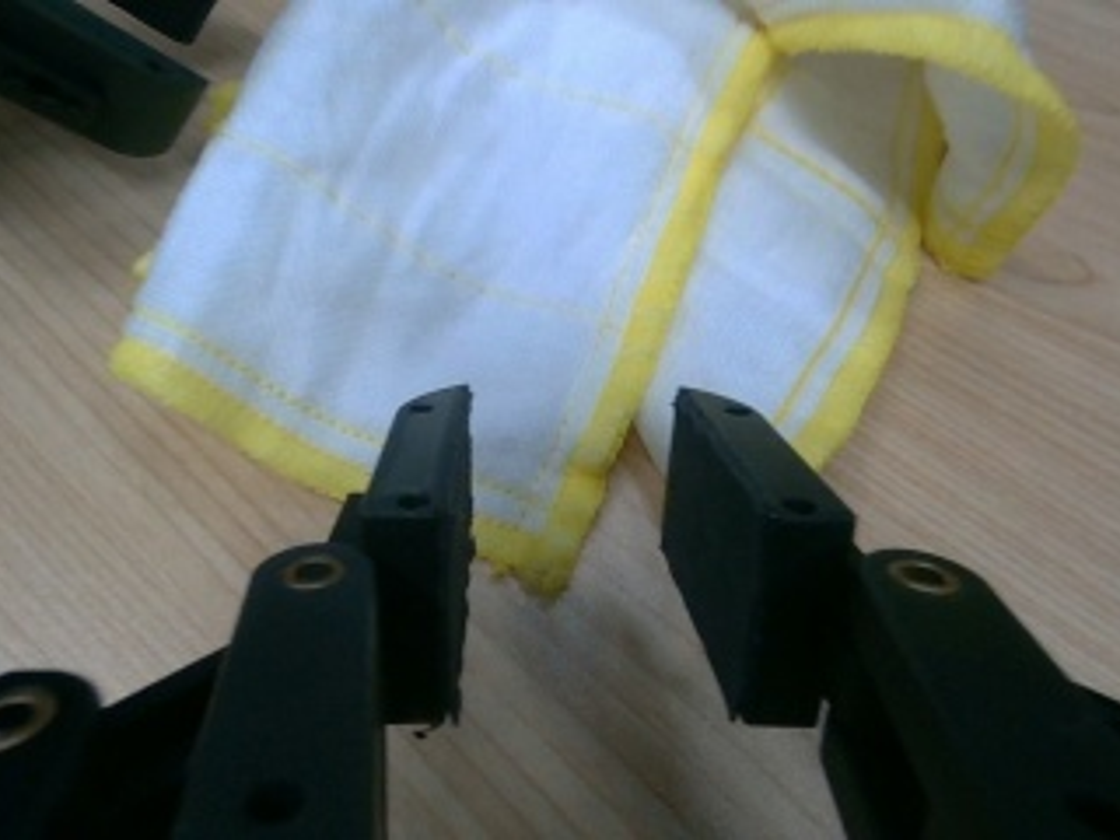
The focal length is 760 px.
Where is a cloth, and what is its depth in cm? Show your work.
Position in the image: (491, 225)
Edge pixels: (138, 297), (908, 297)
Span in pixels = 908 − 138 = 770 px
Physical span ≈ 14.8 cm
Depth = focal length × physical span / span in pixels = 760 × 14.8 / 770 = 14.6 cm
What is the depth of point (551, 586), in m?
0.127
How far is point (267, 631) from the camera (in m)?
0.060
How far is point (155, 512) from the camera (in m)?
0.135
